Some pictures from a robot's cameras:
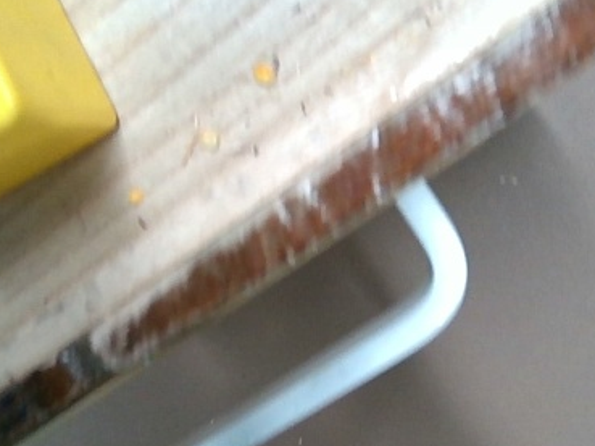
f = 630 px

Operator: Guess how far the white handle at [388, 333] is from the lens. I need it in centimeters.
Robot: 13.8 centimeters
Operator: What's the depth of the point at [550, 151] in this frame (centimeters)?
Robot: 26.5 centimeters
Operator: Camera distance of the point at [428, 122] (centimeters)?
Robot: 9.9 centimeters
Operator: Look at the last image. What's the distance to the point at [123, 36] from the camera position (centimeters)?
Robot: 16.7 centimeters
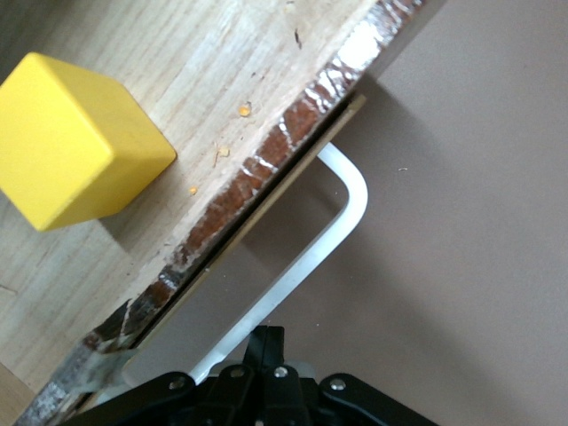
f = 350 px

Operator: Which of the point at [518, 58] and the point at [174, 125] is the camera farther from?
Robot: The point at [518, 58]
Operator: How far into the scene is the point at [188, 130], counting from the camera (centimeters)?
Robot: 17.7 centimeters
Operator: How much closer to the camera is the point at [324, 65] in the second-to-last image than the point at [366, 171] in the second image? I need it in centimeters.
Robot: 11.1 centimeters
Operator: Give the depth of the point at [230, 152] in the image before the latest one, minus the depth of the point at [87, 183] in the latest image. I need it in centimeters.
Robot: 3.3 centimeters
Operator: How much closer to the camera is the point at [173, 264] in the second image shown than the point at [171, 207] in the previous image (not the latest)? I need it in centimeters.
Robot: 4.6 centimeters
